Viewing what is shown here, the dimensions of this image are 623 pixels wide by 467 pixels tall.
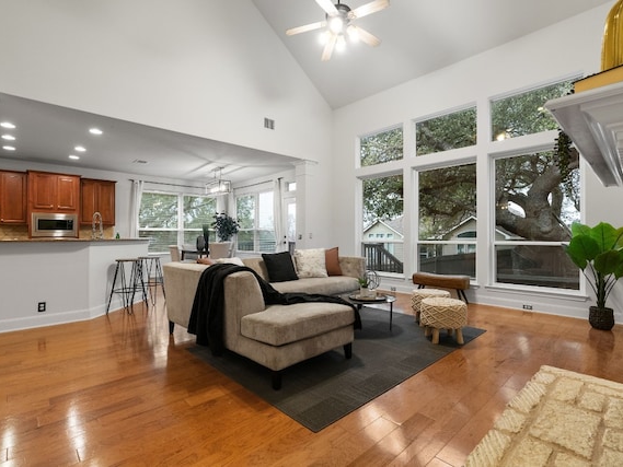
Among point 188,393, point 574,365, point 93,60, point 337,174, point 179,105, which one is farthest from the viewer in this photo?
point 337,174

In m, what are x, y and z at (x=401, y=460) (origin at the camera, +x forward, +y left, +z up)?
(1.55, -0.43, -1.09)

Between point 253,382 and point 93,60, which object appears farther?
point 93,60

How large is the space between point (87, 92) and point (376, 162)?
470 cm

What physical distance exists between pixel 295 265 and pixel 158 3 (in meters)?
4.09

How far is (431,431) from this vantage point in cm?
178

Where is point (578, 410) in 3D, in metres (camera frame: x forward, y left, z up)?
(1.90, -1.57, -1.04)

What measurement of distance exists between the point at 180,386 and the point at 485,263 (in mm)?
4416

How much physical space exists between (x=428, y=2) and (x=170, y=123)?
3.98m

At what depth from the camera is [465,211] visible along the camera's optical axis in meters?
5.19

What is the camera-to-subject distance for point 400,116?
5.88 m

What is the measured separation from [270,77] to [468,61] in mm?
3281

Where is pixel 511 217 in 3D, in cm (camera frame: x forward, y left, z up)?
(476, -294, 24)

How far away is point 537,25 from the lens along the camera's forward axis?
14.1 ft

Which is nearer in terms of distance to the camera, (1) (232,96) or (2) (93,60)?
(2) (93,60)

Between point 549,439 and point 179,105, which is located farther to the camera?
point 179,105

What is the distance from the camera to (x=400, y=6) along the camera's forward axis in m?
4.66

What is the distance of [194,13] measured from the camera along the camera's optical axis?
4.83 metres

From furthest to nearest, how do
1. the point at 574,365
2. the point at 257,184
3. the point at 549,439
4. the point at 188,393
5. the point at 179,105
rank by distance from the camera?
1. the point at 257,184
2. the point at 179,105
3. the point at 574,365
4. the point at 188,393
5. the point at 549,439

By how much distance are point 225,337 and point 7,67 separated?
372 centimetres

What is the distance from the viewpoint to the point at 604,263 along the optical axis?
3.43 m

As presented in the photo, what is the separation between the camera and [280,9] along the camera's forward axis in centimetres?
545

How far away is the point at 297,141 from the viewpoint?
6.32 metres
